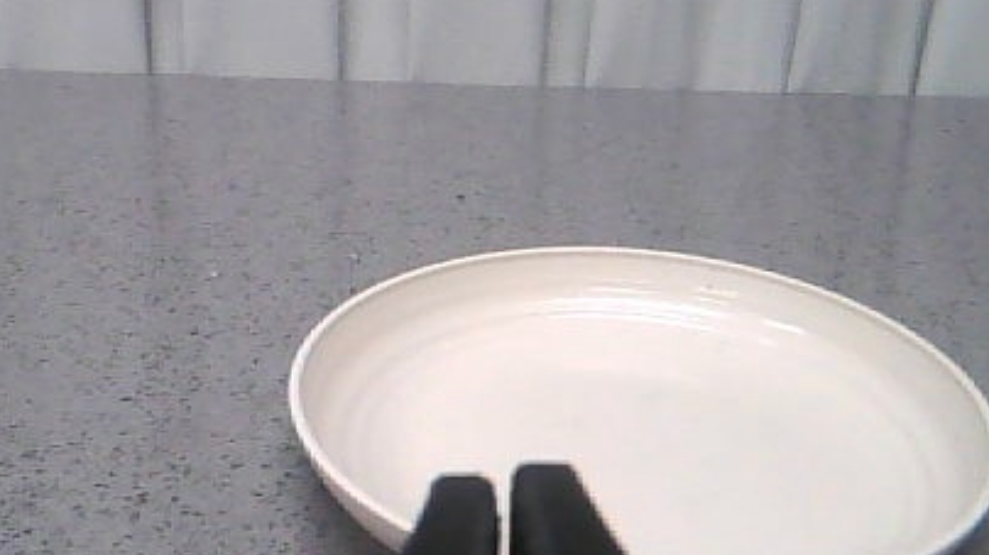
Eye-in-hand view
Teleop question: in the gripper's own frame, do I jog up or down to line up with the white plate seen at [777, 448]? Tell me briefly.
Move the gripper down.

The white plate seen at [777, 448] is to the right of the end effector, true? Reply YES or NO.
YES

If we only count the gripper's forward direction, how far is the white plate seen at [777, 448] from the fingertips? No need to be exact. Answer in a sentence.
The remaining forward travel before the fingers are even with the white plate seen at [777, 448] is 21 cm.

